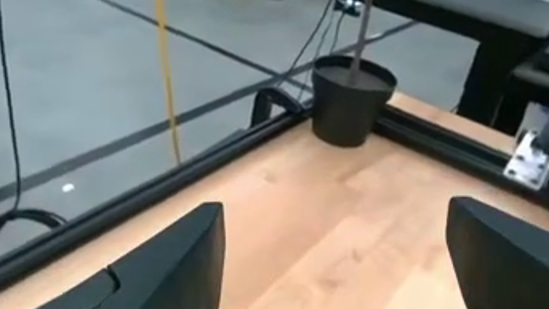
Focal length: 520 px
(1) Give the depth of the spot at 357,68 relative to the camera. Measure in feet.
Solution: about 2.4 ft
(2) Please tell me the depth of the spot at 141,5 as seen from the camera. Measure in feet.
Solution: about 12.8 ft
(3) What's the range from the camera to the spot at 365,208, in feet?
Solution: about 2.0 ft
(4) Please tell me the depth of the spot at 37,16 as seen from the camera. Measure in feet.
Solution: about 11.0 ft
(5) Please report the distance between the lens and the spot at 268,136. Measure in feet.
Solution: about 2.4 ft
